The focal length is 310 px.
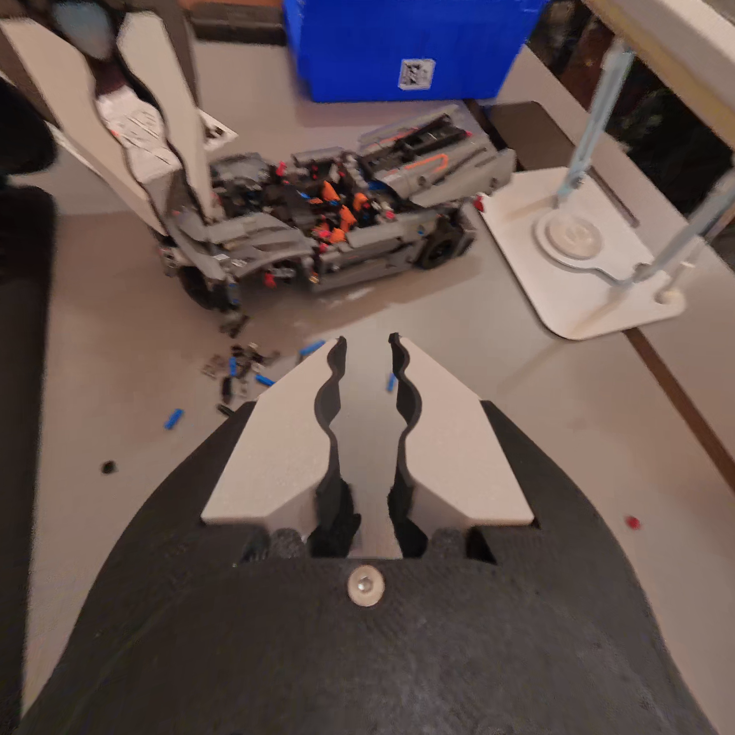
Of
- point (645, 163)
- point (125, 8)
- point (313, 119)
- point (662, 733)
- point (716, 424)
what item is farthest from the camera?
point (645, 163)

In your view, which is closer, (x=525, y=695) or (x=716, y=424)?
(x=525, y=695)

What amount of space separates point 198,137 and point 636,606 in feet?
0.916

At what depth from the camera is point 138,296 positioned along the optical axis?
0.919 feet

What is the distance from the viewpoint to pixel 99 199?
32.1 centimetres

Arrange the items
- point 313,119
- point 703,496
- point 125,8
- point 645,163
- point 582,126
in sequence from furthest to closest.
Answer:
point 645,163 > point 582,126 > point 313,119 > point 703,496 > point 125,8

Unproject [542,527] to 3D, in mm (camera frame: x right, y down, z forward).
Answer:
(35, 32, 62)

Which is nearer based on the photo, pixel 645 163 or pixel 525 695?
pixel 525 695

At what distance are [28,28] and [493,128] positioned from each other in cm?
46.2

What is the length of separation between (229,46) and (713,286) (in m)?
0.698

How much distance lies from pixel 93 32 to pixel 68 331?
203 millimetres

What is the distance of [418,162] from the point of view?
10.15 inches

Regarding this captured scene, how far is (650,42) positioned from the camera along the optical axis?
0.207 metres

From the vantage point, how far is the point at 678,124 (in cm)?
141.3

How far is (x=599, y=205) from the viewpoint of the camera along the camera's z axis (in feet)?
1.218

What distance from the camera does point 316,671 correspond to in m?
0.041

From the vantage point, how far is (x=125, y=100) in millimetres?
382

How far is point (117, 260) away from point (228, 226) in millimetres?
160

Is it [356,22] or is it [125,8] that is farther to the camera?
[356,22]

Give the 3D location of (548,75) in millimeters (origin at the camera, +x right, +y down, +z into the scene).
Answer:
(285, -460, 493)

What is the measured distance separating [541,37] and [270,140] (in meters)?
2.818

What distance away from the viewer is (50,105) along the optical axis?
0.162 m

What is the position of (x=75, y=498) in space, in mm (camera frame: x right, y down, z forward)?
(-199, 89, 214)
